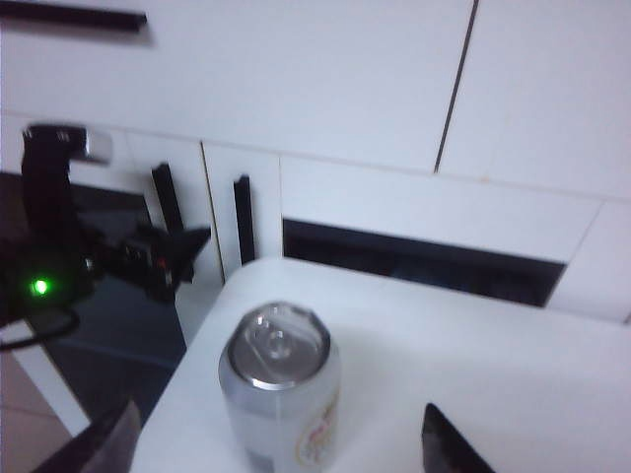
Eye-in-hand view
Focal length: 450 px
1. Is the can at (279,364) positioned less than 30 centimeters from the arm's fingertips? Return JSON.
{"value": true}
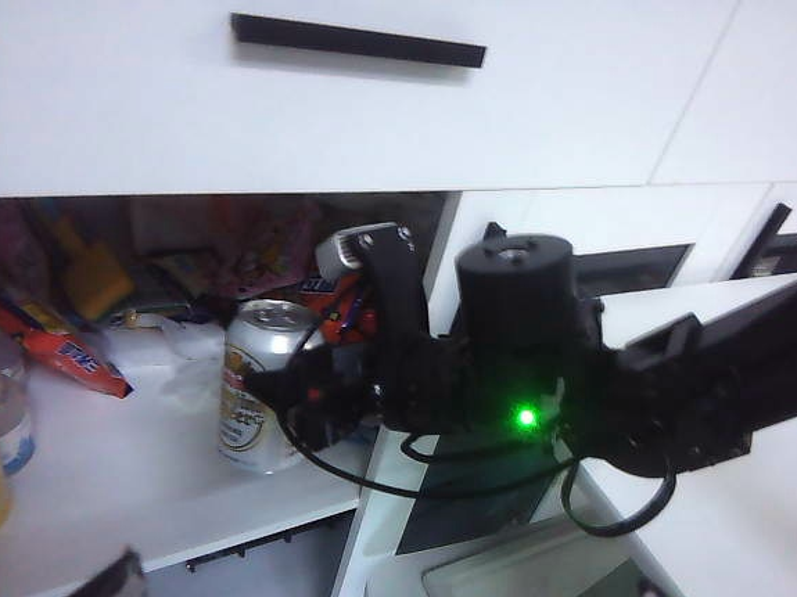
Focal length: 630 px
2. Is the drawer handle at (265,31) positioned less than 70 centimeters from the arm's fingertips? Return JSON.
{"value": true}
